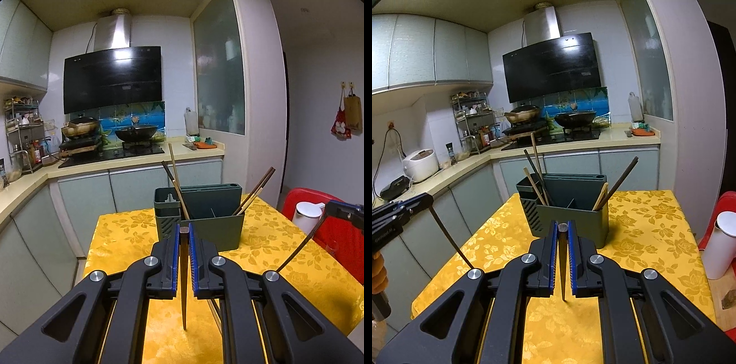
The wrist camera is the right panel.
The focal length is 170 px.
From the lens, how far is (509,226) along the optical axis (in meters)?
0.54

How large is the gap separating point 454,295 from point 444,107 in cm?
162.5

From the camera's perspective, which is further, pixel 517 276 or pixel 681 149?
pixel 681 149

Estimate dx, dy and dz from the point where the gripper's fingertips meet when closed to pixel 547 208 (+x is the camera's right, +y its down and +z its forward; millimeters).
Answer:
(-23, 24, 271)

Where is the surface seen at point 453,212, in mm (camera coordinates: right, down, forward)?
(-610, 182, 906)

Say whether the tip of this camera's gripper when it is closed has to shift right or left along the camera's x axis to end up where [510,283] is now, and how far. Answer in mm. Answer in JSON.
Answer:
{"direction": "left", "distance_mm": 24}

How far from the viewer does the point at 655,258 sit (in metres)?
0.31

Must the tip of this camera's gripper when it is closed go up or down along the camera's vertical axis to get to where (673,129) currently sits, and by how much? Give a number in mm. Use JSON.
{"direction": "up", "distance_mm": 286}

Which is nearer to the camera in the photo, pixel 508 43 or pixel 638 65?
pixel 638 65

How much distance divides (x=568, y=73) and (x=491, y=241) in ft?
4.42

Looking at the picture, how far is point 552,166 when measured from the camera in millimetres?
1150

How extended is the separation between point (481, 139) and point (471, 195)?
0.67 m

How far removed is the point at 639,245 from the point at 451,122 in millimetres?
1617

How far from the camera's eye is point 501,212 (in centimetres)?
63.6

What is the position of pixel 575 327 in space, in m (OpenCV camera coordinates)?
(0.033, 0.249, 0.216)

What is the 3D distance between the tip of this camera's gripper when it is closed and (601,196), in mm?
205

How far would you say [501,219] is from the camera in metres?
0.59

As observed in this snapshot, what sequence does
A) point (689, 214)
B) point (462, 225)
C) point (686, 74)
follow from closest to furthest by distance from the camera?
point (686, 74), point (689, 214), point (462, 225)

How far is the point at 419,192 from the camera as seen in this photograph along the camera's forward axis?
76.1 centimetres

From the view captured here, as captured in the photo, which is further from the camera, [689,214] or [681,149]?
[689,214]

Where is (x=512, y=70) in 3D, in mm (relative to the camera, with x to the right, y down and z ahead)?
(-403, -1031, 1323)

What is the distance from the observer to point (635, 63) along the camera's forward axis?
1114mm

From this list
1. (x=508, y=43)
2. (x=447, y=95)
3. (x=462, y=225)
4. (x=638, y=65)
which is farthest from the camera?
(x=508, y=43)

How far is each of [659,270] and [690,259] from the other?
8.4cm

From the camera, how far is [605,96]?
134.1cm

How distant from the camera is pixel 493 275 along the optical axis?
0.210 ft

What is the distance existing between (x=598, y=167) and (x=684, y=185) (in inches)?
21.39
